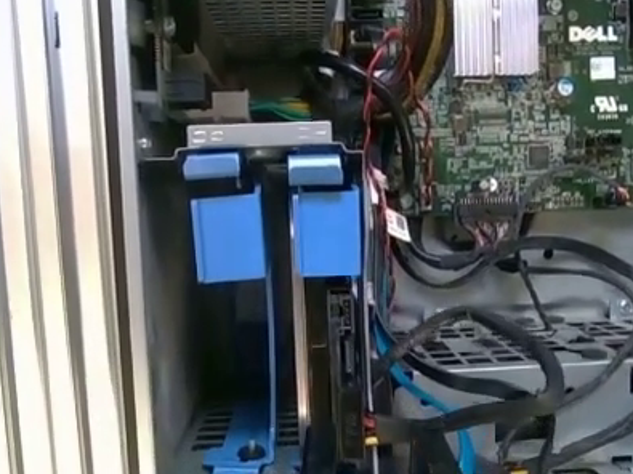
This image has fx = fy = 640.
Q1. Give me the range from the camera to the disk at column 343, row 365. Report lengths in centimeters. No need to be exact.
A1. 20

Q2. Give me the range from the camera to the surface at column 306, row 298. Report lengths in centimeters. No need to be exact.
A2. 20

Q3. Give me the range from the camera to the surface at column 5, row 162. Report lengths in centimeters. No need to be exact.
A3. 34

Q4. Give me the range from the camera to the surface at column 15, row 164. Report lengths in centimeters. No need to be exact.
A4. 34

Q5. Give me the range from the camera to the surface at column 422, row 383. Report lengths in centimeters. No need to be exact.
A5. 25

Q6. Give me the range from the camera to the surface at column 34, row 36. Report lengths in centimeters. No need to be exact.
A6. 34

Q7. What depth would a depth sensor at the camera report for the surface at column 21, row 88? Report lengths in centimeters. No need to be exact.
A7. 34

